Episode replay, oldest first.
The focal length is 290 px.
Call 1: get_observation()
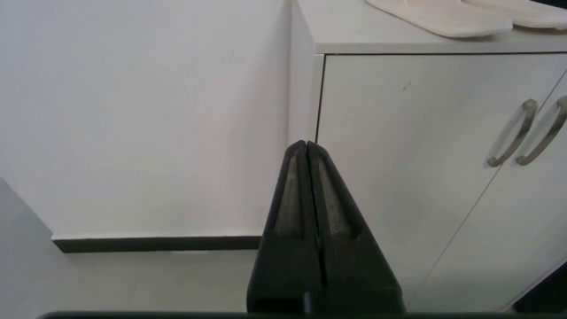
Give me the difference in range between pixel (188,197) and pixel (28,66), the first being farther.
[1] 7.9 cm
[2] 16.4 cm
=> 2
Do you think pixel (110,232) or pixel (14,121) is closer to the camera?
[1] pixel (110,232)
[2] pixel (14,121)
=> 2
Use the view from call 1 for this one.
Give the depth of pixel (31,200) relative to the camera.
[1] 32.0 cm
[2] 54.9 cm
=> 2
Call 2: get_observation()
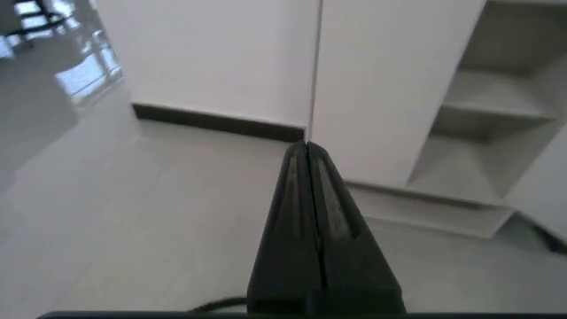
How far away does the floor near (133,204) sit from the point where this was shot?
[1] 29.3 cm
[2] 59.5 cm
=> 2
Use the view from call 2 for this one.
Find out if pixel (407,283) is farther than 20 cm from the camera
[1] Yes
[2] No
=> 1
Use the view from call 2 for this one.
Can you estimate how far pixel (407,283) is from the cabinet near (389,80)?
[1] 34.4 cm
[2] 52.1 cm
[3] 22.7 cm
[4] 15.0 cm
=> 1
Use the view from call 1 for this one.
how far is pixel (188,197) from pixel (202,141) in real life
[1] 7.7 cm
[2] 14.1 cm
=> 2
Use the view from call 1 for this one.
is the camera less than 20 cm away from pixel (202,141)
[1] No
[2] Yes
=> 1
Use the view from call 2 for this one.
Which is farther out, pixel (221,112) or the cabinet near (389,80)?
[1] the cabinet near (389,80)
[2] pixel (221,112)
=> 2
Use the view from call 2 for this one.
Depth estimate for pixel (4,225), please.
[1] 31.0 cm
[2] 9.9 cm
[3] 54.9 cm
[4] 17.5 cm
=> 3
